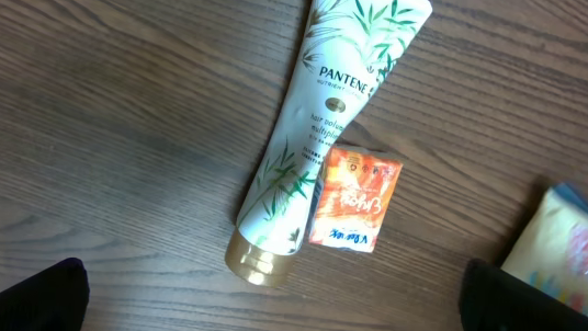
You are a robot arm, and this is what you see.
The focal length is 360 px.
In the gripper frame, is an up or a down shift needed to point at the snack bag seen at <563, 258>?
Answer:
down
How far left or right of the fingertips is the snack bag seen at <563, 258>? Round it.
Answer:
right: 24 cm
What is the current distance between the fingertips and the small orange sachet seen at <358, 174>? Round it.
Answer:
17 cm
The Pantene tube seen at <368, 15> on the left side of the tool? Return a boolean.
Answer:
false
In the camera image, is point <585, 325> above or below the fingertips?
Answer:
below
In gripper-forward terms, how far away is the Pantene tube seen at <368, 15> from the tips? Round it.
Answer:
16 cm
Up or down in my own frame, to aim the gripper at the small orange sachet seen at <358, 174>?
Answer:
down
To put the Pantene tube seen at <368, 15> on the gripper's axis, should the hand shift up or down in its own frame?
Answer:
up
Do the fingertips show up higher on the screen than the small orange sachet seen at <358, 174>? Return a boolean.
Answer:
false
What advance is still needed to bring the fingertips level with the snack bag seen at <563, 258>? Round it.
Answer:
15 cm
